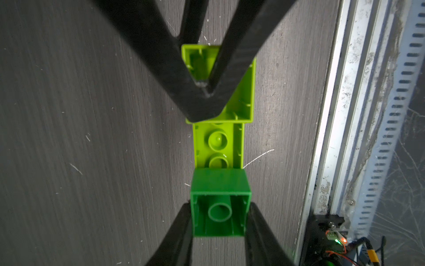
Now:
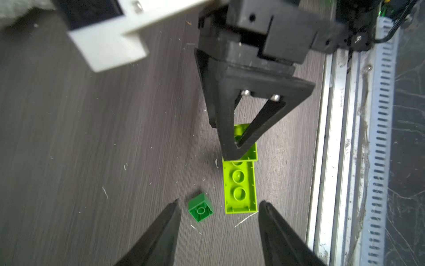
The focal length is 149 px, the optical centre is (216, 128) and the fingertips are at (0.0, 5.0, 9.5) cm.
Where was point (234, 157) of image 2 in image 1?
[207, 112]
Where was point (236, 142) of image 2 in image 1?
[204, 84]
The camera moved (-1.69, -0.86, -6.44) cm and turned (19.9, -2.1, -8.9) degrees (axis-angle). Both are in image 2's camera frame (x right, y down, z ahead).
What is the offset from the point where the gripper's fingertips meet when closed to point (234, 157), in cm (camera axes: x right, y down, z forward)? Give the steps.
Match in image 1: (207, 112)
Lens distortion: small
Without the rotation = (207, 112) rotated by (-19.9, 2.1, 8.9) degrees = (211, 163)
Disparity in x = 211 − 234 = -23 px
Pixels from centre = 211 − 216 = -5 px
Depth = (focal length × move right − pixels from centre × move ahead) / disparity = (149 × (-1.69) − (-5) × (-6.44)) / (-23) = (-251.81 − 32.2) / (-23) = -284.01 / (-23) = 12.3 cm
Right of the camera ≈ 1.6 cm
Down from the camera ≈ 2.2 cm
Offset = (right, down, depth) − fingertips = (1.6, 2.2, 12.3) − (0.0, 5.0, 9.5) = (1.6, -2.8, 2.8) cm
If I closed now, would that point be between the fingertips? no
